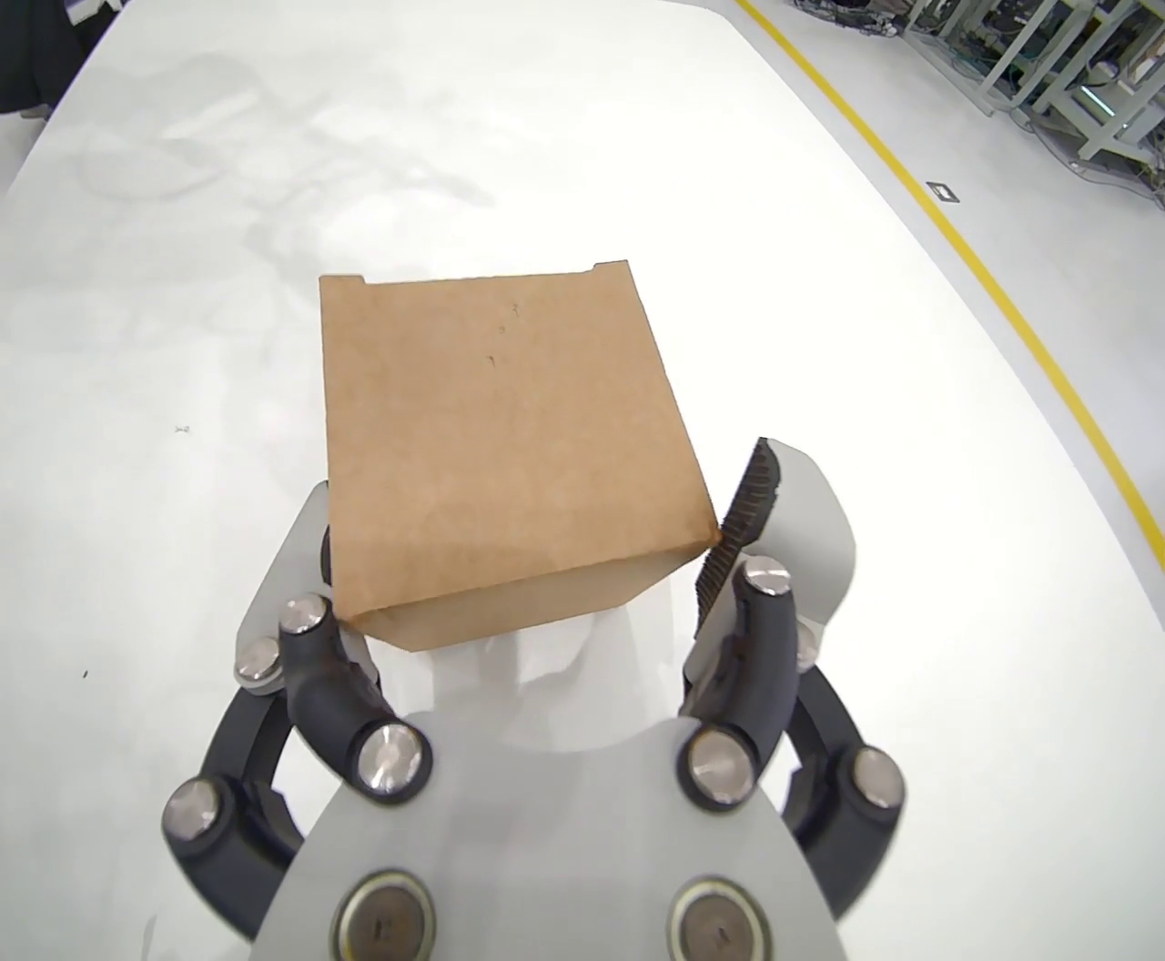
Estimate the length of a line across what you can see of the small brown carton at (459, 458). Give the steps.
Actual span: about 7.6 cm
Edges: (328, 465), (692, 447)
Apparent span = sqrt((692 - 328)^2 + (465 - 447)^2) = 364 px
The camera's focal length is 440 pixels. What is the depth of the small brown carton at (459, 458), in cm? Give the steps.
Depth = focal length * actual span / apparent span = 440 * 7.6 / 364 = 9.2 cm
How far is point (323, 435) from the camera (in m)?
0.187
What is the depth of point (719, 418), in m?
0.218
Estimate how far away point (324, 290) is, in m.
0.102
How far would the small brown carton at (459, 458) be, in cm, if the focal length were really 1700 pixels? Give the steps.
Depth = focal length * actual span / apparent span = 1700 * 7.6 / 364 = 35.5 cm
